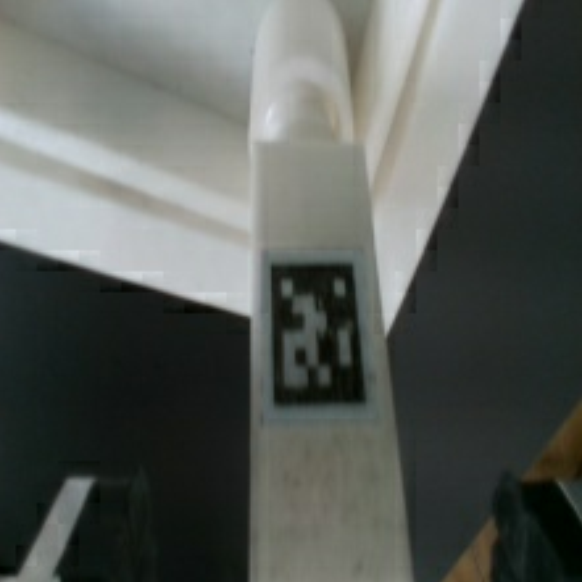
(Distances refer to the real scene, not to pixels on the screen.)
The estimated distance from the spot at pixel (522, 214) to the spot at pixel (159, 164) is 15 centimeters.
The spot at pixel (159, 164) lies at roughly 14 centimeters from the camera.
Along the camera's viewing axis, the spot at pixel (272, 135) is 12 centimeters out.
